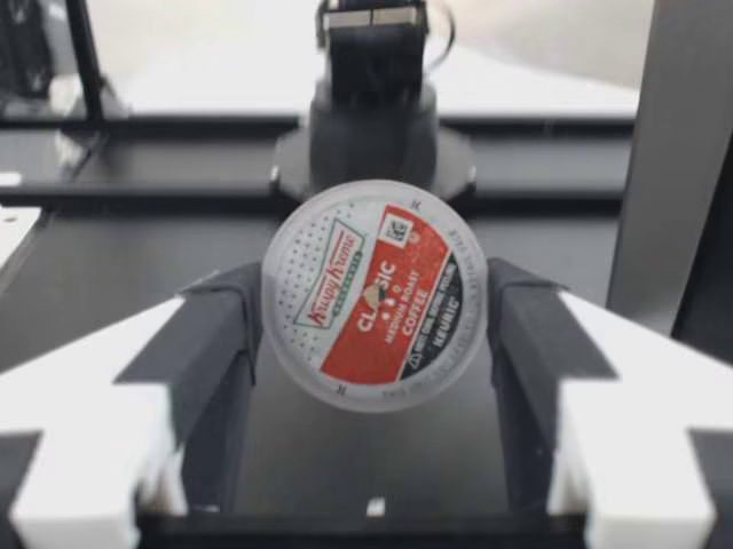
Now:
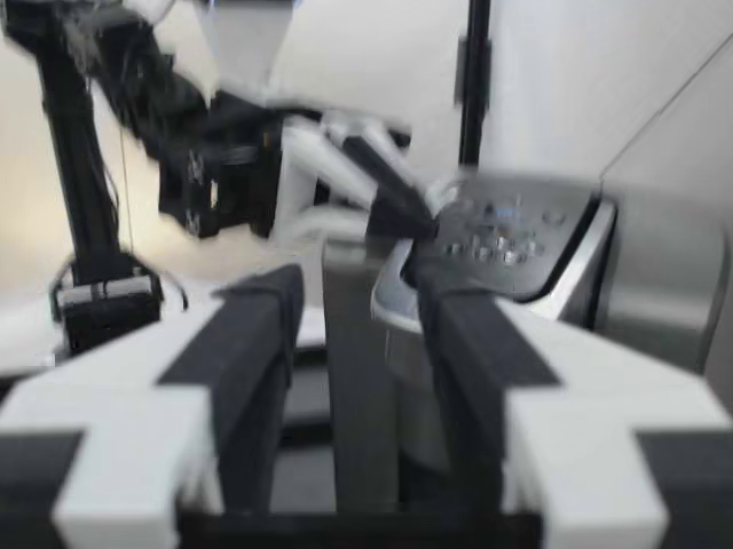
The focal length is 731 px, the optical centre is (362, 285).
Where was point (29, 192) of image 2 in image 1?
out of view
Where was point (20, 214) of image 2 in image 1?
out of view
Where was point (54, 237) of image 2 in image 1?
out of view
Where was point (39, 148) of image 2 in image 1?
out of view
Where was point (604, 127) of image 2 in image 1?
out of view
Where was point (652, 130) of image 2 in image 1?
out of view
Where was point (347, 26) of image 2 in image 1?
out of view
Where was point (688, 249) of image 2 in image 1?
out of view
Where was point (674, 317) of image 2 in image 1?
out of view
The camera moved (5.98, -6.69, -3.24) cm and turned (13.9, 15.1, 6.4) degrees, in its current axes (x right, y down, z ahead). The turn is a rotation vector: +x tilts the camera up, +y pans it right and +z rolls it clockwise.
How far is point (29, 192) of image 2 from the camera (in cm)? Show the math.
In image 1: out of view, so can't triangulate
Depth by eye ~ 99.6 cm
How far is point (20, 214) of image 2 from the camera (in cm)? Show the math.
In image 1: out of view, so can't triangulate
Depth by eye ~ 101.0 cm
